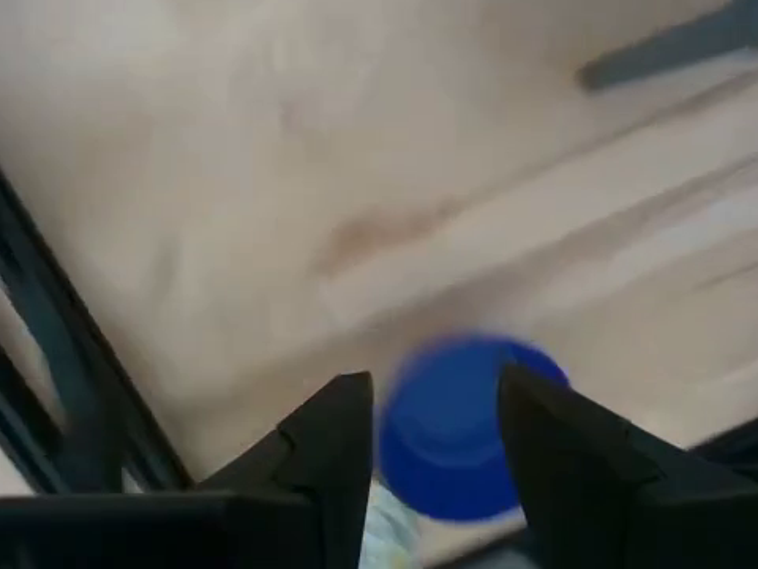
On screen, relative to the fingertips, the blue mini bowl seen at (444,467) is lower.
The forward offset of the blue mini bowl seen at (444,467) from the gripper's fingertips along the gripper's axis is 176 millimetres.
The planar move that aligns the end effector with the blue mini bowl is 29 millimetres to the right and 166 millimetres down.
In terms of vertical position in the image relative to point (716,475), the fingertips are further up.
